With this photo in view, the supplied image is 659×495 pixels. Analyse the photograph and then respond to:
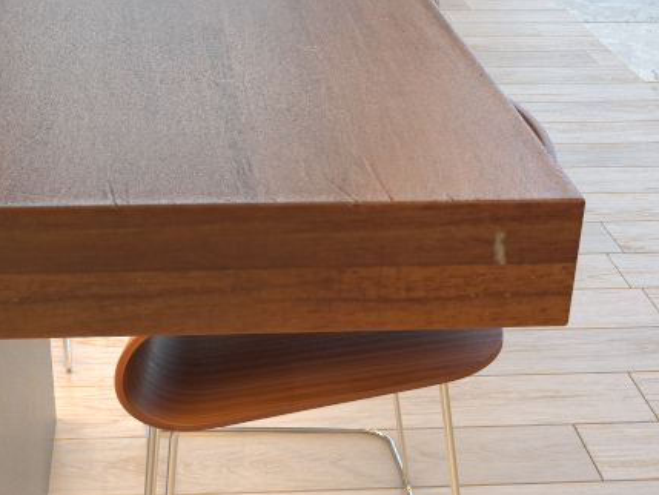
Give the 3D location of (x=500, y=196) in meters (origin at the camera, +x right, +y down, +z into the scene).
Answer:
(0.09, -0.03, 0.70)

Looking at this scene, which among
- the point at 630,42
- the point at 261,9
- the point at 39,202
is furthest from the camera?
the point at 630,42

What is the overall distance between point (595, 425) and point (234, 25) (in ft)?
4.82

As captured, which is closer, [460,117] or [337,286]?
[337,286]

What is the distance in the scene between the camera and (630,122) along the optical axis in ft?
12.5

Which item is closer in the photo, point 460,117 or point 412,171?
point 412,171

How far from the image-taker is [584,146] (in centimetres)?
360

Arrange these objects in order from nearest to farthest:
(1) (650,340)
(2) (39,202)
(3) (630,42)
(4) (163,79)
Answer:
(2) (39,202) → (4) (163,79) → (1) (650,340) → (3) (630,42)

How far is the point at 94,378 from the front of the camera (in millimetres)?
2370

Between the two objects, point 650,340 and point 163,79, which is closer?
point 163,79

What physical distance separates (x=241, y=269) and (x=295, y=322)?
0.04 meters

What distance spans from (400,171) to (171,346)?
56 cm

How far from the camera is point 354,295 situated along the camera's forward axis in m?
0.70

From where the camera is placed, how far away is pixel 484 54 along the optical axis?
4385 millimetres

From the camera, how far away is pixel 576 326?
263cm

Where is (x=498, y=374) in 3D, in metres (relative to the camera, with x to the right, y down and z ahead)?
(0.31, 0.23, 2.44)

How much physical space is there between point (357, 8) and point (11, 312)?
1.51ft

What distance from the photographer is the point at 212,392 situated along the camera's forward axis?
3.88 ft

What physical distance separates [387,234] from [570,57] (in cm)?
380

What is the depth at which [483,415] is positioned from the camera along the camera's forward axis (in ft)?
7.55

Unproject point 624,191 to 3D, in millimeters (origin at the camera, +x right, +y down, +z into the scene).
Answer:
(710, -129, 3311)

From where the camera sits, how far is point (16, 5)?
103 centimetres
